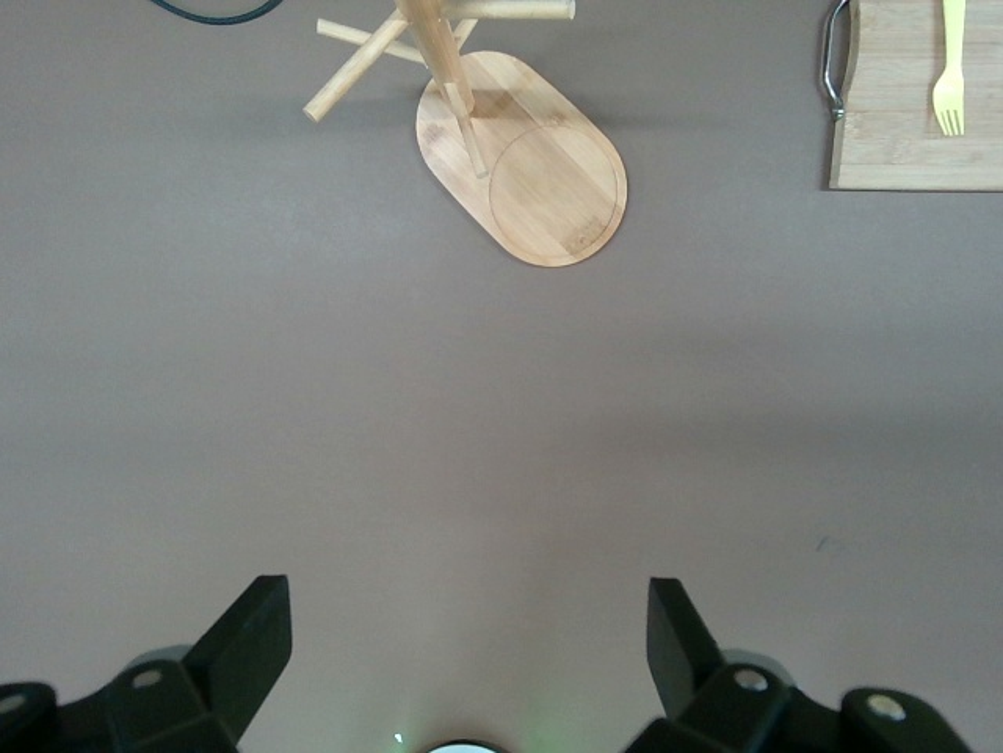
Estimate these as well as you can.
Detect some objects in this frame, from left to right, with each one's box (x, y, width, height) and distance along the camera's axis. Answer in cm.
1. wooden mug rack: [304, 0, 323, 267], 56.6 cm
2. wooden tray: [831, 0, 172, 191], 54.5 cm
3. yellow fork: [932, 0, 33, 136], 53.3 cm

